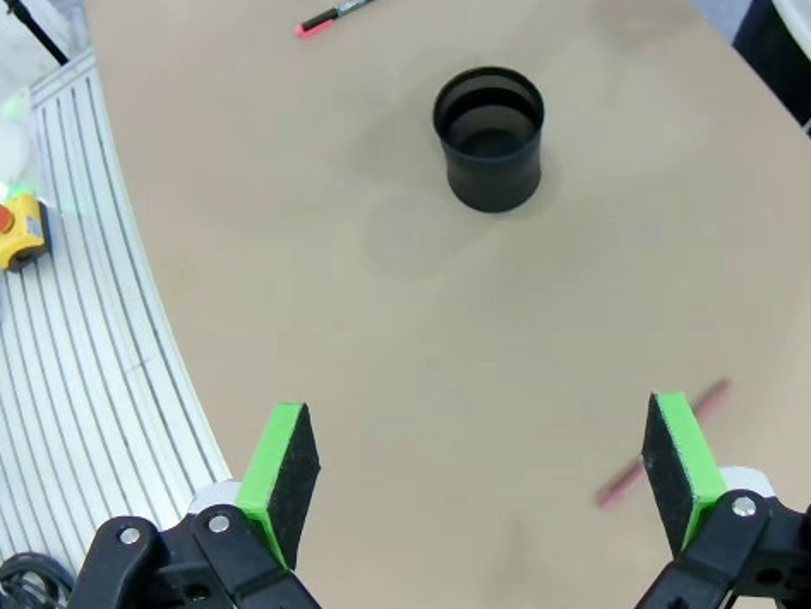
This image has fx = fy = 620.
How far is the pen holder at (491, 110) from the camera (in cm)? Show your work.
Physical span ≈ 12.0 cm
Edges: (489, 67), (489, 211)
Apparent span = 211 - 67 = 144 px
Distance from the camera = focal length · physical span / apparent span = 620 · 12.0 / 144 = 51.7 cm
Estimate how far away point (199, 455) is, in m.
0.601
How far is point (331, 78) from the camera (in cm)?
59.4
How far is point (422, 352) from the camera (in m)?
0.493
